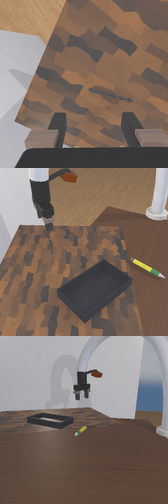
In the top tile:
> What's the depth of the point at x=33, y=12 in this frame (cm)? Reply in plain English.
That's 94.8 cm.
> What's the distance from my viewpoint to the point at x=39, y=56 (cm)? Reply in plain English.
Roughly 77.9 cm from the viewpoint.
> Would the point at x=94, y=75 be more than 40 cm from the camera in this shot?
no
> Where along the depth axis is the point at x=4, y=66, counting from the camera (cm)? Reply in plain English.
I'd say 46.6 cm.
> Next: the point at x=19, y=84 or the point at x=128, y=65, which is closer to the camera? Reply in plain English.
The point at x=128, y=65 is nearer.
> The point at x=103, y=66 is how far from the camera (cm)? Reply in plain English.
Approximately 20.9 cm.
> How far is the point at x=4, y=66 to the point at x=103, y=66 (cm)? Reply in plain English.
It comes to 42.0 cm.
> Determine the distance from the point at x=94, y=75 to the point at x=19, y=84. Measure in cm. Reply in plain English.
Roughly 37.6 cm.
